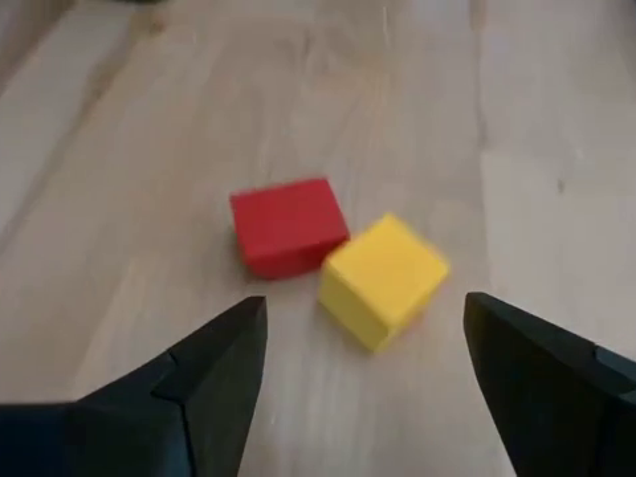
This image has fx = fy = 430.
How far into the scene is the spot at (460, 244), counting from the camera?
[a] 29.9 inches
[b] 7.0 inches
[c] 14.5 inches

[b]

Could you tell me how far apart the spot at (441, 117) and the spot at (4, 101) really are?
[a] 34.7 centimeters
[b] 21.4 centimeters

[b]

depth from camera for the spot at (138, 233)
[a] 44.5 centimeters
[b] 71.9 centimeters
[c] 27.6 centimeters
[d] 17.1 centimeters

[d]

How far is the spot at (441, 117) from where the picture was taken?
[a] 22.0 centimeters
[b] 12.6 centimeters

[a]

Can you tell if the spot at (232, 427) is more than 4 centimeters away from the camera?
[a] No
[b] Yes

[b]

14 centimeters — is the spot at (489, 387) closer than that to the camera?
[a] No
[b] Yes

[b]

